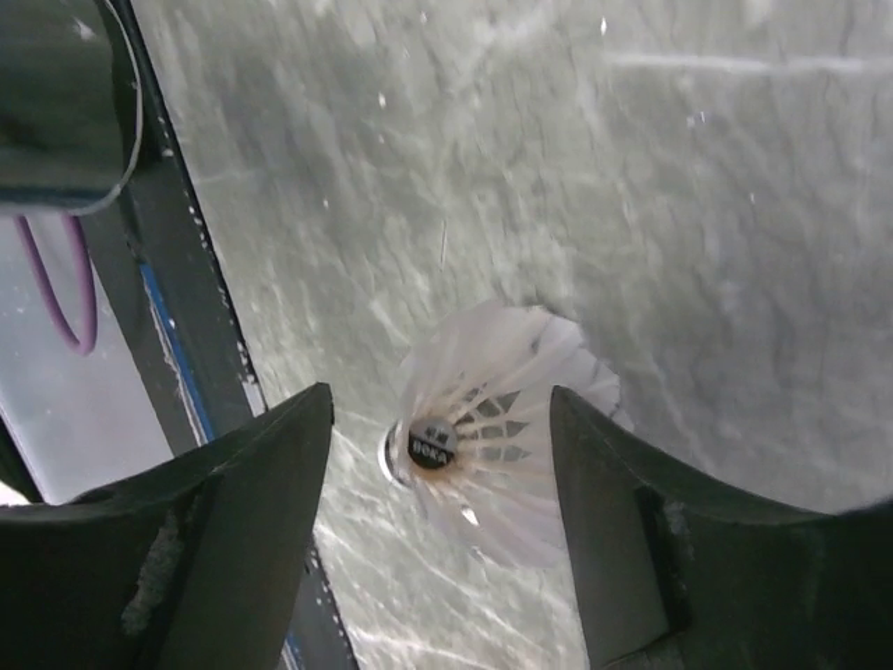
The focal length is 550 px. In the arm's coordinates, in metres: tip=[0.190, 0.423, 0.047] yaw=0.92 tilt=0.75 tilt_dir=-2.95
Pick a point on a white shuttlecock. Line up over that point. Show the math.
White shuttlecock: pixel (466, 445)
Where the gripper would land: (470, 377)
Gap right in the picture ~ 0.002 m
Gap up in the picture ~ -0.021 m
Picture right, in the arm's axes = (cos(yaw), sin(yaw)) = (cos(0.92), sin(0.92)) = (0.606, 0.796)
Picture up, in the arm's axes = (-sin(yaw), cos(yaw)) = (-0.796, 0.606)
Move = gap right * picture right + gap up * picture up = 0.002 * (0.606, 0.796) + (-0.021) * (-0.796, 0.606) = (0.018, -0.011) m
Target = tip + move = (0.190, 0.423) + (0.018, -0.011) = (0.208, 0.412) m
Distance to move = sqrt(0.018**2 + (-0.011)**2) = 0.021 m
Lined up before the move (within 0.02 m)? 0.021 >= 0.02, so no
